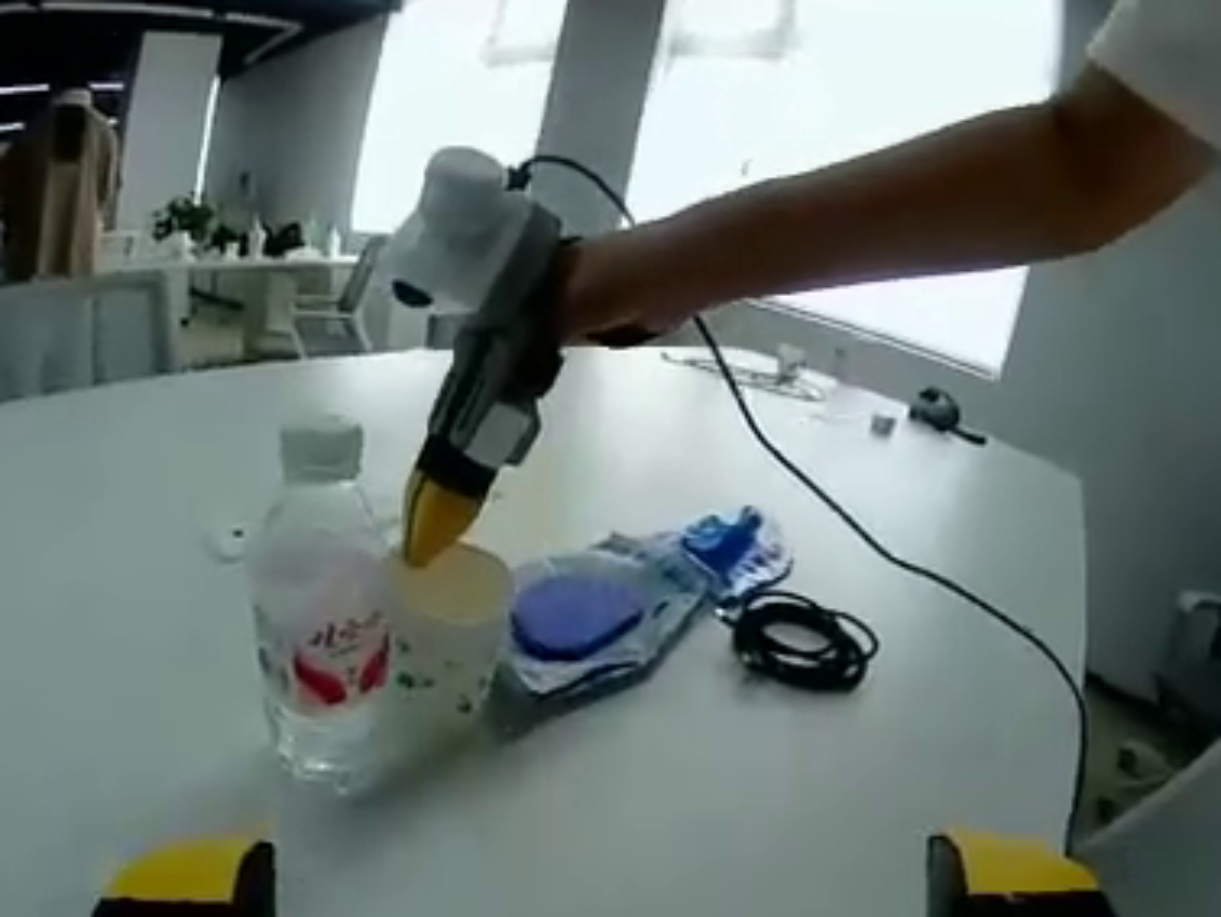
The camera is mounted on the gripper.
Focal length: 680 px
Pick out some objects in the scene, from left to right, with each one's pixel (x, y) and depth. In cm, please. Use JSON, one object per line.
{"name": "gray mesh chair", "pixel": [134, 312], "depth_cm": 90.2}
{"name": "green potted plant", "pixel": [192, 218], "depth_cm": 275.6}
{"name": "gray mesh chair", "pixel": [283, 293], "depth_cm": 333.9}
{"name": "clear plastic bottle", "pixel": [315, 568], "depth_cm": 24.3}
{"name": "gray mesh chair", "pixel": [335, 328], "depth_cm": 284.8}
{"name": "white paper cup", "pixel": [448, 614], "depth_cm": 30.6}
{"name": "blue plastic package", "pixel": [594, 623], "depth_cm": 45.6}
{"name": "coiled black cable", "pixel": [782, 636], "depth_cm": 51.4}

